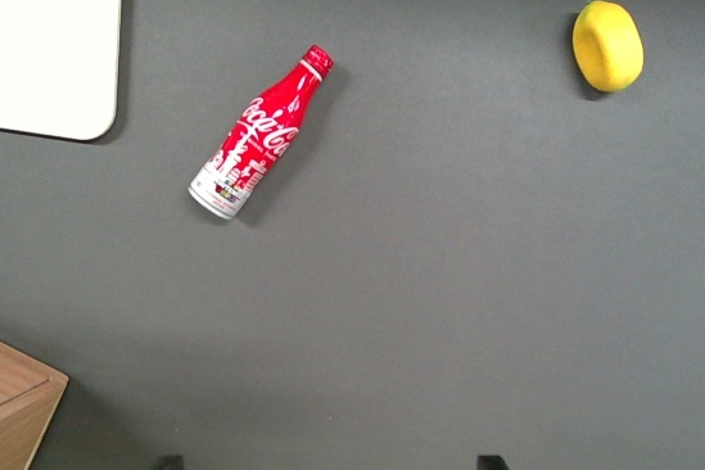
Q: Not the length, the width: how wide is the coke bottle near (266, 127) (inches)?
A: 2.1 in.
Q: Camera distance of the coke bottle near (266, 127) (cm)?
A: 47.7 cm.
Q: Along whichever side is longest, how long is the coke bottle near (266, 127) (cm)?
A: 19.4 cm.
